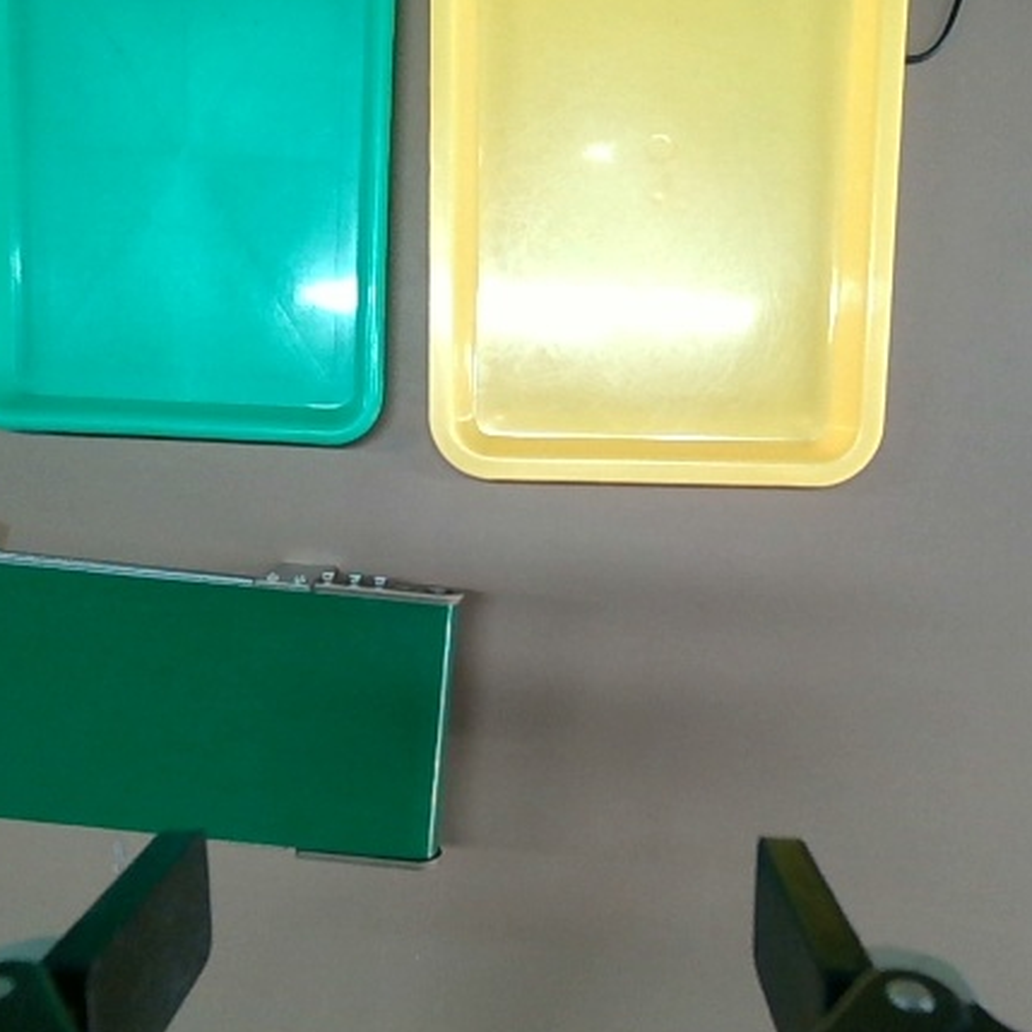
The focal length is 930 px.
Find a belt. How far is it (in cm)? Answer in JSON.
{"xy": [99, 696], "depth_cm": 52.2}
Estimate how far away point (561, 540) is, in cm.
58.1
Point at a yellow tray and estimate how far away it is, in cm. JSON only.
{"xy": [660, 205], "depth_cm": 55.5}
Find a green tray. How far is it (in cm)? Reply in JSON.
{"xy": [174, 181], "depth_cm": 55.8}
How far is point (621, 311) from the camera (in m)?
0.562
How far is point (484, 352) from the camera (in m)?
0.565
